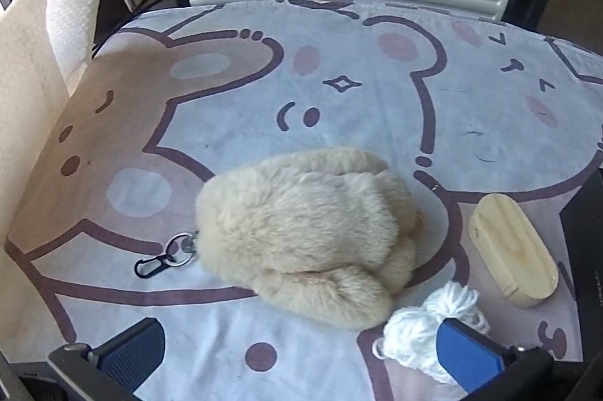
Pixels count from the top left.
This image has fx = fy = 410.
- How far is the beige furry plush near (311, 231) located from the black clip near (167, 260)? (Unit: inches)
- 5.0 in.
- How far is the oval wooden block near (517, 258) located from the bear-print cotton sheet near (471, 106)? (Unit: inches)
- 7.1 in.
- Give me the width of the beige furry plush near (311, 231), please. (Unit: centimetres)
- 14.7 cm.
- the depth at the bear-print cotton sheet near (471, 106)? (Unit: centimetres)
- 38.0 cm.
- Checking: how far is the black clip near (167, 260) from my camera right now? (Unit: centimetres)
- 30.3 cm.
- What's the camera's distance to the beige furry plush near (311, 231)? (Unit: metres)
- 0.238 m.
